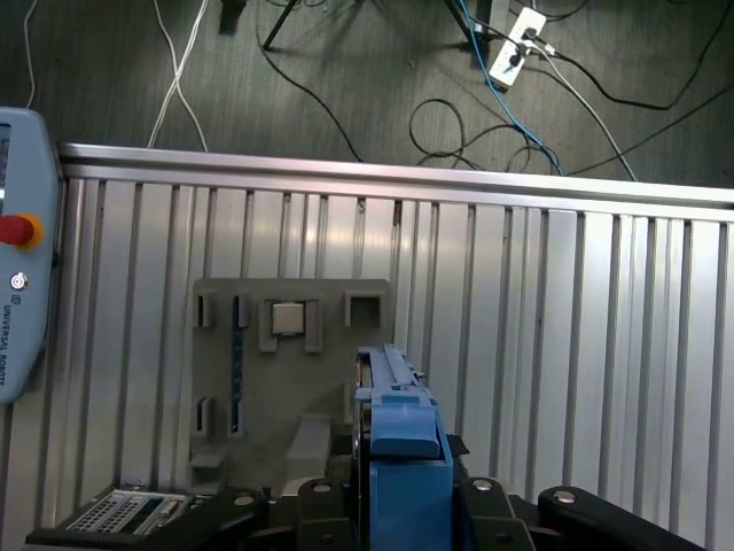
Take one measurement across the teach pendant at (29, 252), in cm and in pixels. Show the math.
True size: about 26.7 cm
Edge pixels: (29, 110), (29, 375)
Size in pixels = 375 - 110 = 265 px
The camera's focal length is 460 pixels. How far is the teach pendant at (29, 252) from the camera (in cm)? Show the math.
Depth = focal length * true size / size in pixels = 460 * 26.7 / 265 = 46.3 cm
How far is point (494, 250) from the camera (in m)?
0.492
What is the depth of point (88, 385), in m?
0.485
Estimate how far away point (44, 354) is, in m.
0.480
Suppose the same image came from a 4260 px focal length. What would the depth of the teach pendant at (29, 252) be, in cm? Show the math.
Depth = focal length * true size / size in pixels = 4260 * 26.7 / 265 = 429.2 cm
